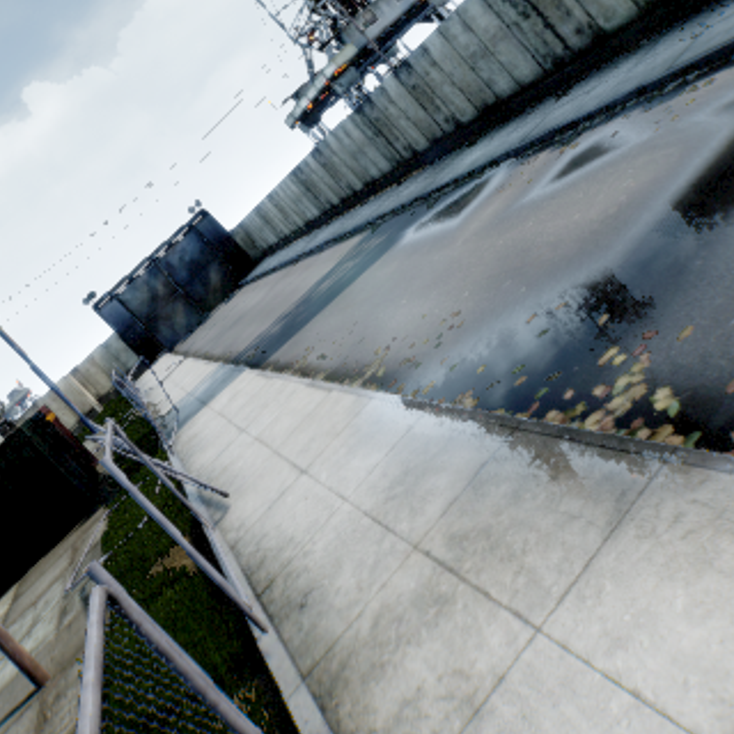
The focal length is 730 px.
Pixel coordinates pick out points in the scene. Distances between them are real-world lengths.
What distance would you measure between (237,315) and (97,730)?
118 feet

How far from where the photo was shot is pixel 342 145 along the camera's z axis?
3084 centimetres

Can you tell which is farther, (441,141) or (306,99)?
(306,99)

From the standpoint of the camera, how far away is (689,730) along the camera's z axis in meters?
3.64

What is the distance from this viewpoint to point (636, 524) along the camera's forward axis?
15.8 ft

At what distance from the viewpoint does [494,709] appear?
4.55 m

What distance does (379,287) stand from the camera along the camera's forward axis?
1687 cm

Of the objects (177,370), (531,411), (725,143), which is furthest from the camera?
(177,370)

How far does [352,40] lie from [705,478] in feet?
146

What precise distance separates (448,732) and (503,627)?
2.25 ft

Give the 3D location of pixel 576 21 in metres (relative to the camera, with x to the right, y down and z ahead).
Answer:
(4.96, -8.20, 16.65)

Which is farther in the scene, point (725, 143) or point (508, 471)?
point (725, 143)

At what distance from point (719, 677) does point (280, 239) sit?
47.3 metres

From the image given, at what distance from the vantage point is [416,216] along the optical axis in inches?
825

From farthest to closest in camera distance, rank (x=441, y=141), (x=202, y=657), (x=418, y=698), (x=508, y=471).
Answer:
(x=441, y=141) → (x=202, y=657) → (x=508, y=471) → (x=418, y=698)

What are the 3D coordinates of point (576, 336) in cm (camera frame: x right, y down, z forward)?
(212, -38, 779)

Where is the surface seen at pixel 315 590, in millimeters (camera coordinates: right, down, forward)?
(-511, 1983, 7215)

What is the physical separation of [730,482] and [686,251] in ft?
11.9

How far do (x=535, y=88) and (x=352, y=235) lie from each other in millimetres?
10978

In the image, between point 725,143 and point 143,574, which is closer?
point 725,143

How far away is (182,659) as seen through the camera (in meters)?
3.64

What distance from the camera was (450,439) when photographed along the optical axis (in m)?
7.57

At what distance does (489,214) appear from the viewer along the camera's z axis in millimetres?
14655
